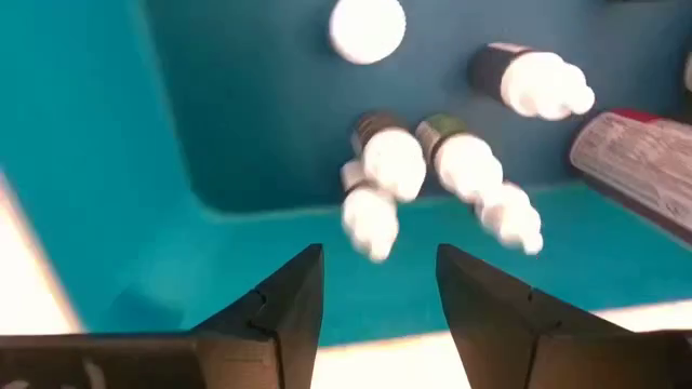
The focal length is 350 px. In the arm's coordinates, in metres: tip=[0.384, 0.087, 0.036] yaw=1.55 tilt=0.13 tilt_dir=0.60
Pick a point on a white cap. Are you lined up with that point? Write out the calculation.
White cap: at (366, 21)
Where the gripper would land: (377, 243)
Error right in the image ≈ -0.005 m
Error up in the image ≈ 0.066 m
Image right, in the arm's axes = (cos(yaw), sin(yaw)) = (cos(1.55), sin(1.55)) = (0.021, 1.000)
Image up, in the arm's axes = (-sin(yaw), cos(yaw)) = (-1.000, 0.021)
Move = error right × image right + error up × image up = -0.005 × (0.021, 1.000) + 0.066 × (-1.000, 0.021) = (-0.066, -0.004) m
New position = tip + move = (0.384, 0.087) + (-0.066, -0.004) = (0.318, 0.083) m
Distance to move = √((-0.066)² + (-0.004)²) = 0.066 m
Lined up (within 0.02 m)? 0.066 ≥ 0.02, so no
